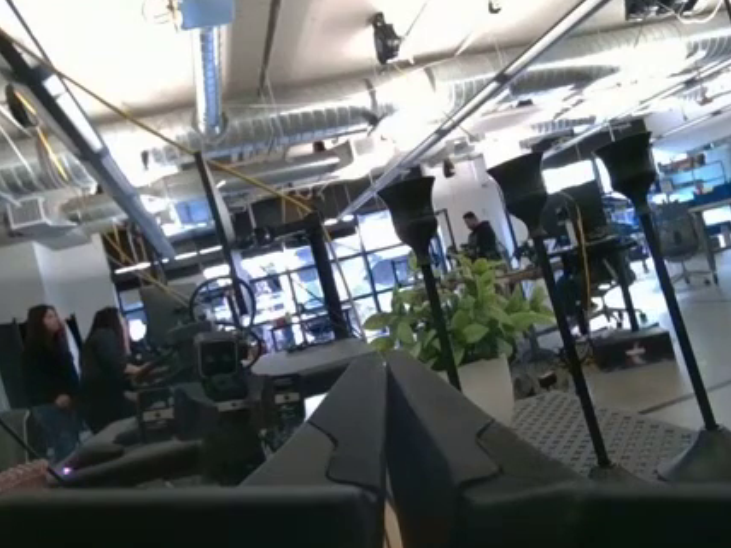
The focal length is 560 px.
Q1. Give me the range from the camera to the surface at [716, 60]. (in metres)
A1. 5.097 metres

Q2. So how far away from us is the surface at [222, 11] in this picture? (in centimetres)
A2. 269.6 centimetres

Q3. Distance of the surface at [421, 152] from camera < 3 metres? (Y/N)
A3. N

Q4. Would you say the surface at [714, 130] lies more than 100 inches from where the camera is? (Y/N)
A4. Y

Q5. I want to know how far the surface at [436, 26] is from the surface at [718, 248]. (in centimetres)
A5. 317.5 centimetres

